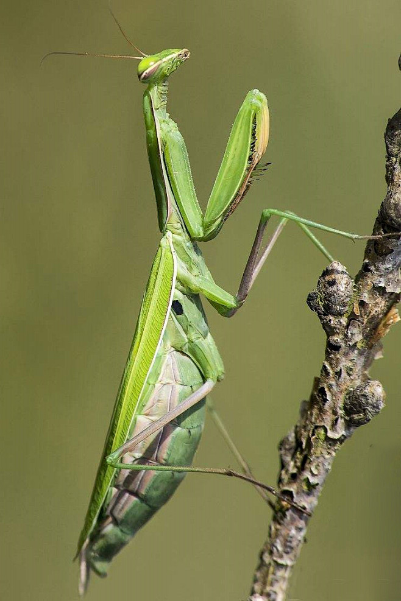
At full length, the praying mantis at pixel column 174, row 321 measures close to 7 centimeters.
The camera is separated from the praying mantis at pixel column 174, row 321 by 10 centimeters.
